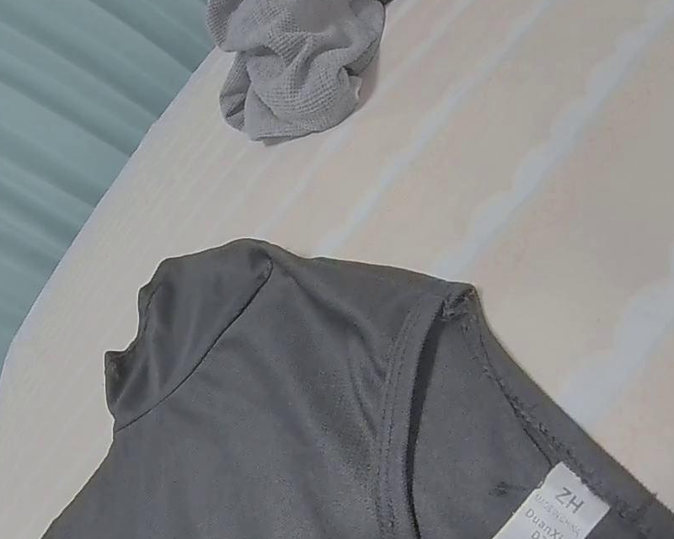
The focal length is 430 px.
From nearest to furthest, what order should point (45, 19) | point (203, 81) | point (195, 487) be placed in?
1. point (195, 487)
2. point (203, 81)
3. point (45, 19)

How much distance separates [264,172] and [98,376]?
10.83 inches

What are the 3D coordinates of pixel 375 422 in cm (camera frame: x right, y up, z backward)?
(1.5, -5.4, -15.3)

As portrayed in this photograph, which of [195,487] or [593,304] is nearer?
[593,304]

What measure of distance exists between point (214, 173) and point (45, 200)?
1.288 m

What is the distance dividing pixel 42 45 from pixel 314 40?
55.10 inches

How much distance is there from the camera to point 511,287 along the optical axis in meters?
0.164

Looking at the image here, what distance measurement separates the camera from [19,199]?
1341 millimetres

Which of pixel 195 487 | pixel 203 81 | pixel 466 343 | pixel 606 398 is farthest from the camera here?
pixel 203 81

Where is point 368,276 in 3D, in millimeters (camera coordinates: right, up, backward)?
(14, -3, -196)

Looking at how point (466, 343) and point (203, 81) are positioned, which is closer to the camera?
point (466, 343)

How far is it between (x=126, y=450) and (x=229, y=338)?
11.8 centimetres

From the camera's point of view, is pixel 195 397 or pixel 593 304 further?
pixel 195 397

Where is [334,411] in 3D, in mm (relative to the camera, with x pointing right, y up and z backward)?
(0, -56, -169)

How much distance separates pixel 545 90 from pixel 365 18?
22.8 centimetres

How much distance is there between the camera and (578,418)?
0.401 feet

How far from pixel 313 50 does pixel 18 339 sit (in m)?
1.410

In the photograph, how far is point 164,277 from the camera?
0.364m

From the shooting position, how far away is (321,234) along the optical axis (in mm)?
261

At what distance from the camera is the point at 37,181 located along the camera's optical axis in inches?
53.03

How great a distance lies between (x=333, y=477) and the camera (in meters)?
0.149

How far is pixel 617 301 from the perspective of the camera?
135mm

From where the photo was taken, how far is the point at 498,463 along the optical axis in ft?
0.406
